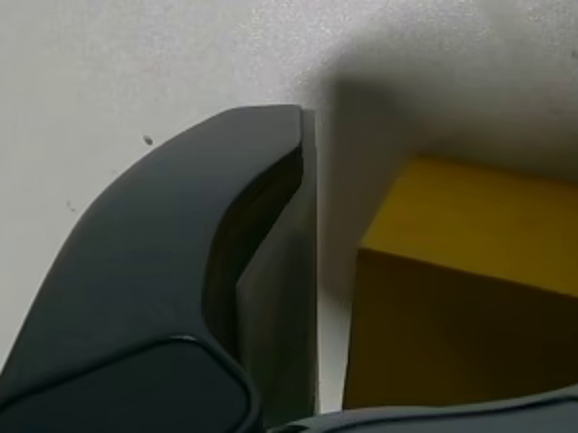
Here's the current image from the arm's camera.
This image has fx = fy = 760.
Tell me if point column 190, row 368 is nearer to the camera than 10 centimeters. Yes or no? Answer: Yes.
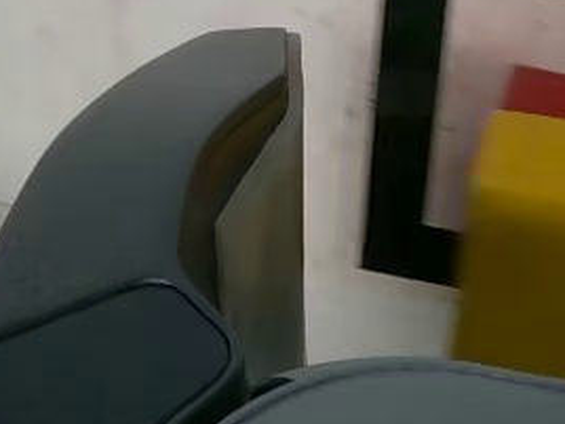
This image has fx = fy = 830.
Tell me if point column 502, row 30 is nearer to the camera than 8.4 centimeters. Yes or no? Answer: No.
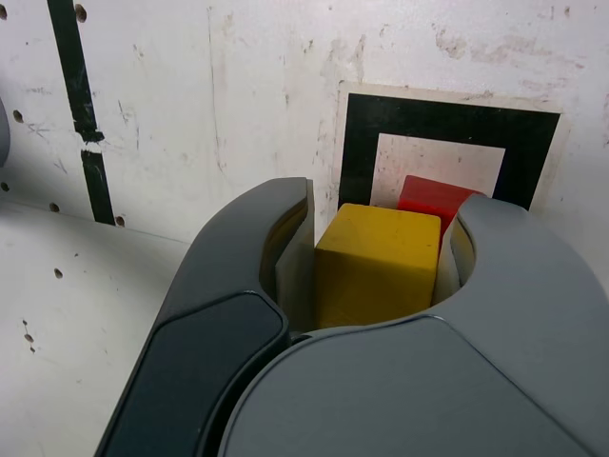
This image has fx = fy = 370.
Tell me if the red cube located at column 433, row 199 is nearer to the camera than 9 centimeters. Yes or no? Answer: No.
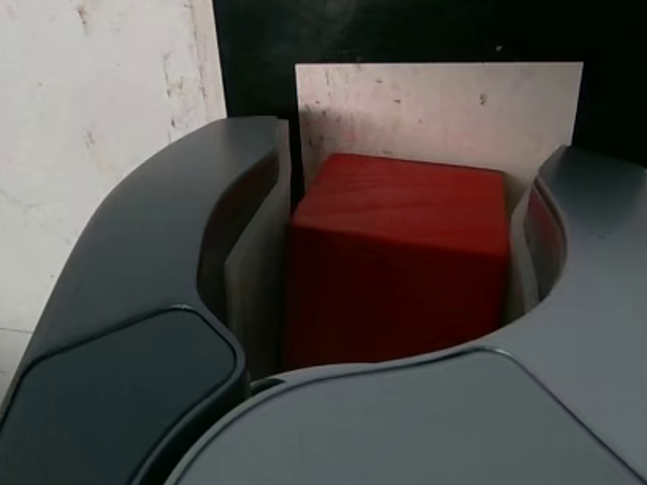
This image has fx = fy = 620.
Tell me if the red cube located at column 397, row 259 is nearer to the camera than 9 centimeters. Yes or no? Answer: No.
